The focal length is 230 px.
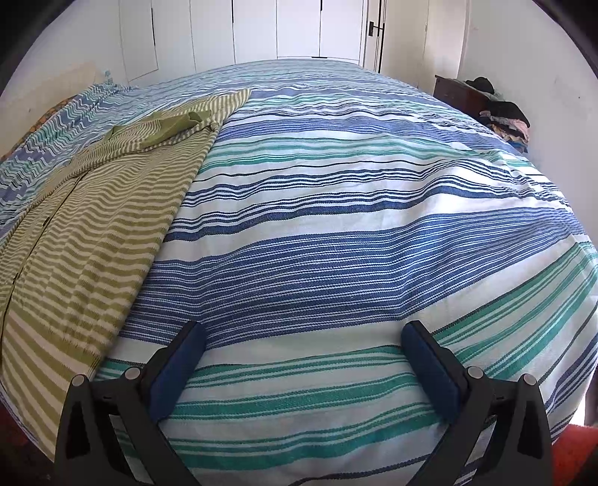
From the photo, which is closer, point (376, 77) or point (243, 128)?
point (243, 128)

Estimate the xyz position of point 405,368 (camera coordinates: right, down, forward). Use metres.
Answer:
(0.044, 0.047, 0.082)

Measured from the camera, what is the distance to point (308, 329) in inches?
3.76

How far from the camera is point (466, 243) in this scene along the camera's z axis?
0.373 feet

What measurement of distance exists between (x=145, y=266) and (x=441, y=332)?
0.158m

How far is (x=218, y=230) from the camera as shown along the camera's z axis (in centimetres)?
12.9

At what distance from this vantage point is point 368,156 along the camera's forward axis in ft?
0.592

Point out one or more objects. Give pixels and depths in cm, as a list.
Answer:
- striped bedspread (355, 224): 12.8 cm

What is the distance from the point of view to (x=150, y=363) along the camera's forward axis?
0.210 ft

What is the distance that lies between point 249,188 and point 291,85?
414mm

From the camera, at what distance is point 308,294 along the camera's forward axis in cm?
10.5

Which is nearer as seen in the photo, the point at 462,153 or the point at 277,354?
the point at 277,354

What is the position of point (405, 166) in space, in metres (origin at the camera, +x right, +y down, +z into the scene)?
(0.089, -0.078, 0.172)

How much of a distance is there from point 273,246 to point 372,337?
66 mm

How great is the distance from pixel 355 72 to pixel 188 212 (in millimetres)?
877

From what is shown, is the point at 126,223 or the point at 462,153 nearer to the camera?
the point at 126,223

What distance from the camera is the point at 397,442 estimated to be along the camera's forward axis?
0.057m

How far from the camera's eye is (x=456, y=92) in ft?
3.379
